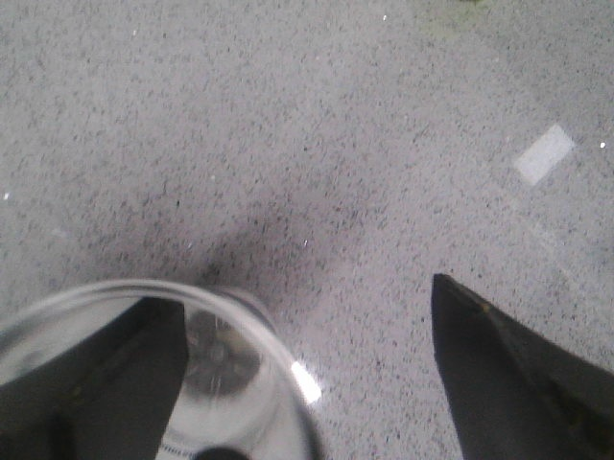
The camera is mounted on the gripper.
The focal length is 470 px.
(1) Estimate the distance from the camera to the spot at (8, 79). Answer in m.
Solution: 0.302
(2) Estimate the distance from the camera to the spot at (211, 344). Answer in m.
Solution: 0.288
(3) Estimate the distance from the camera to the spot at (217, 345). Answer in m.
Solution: 0.289
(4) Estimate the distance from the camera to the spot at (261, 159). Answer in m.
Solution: 0.329
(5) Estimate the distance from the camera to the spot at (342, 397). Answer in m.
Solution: 0.301
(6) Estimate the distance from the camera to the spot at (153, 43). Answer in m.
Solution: 0.332
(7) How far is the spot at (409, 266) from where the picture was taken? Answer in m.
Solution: 0.335
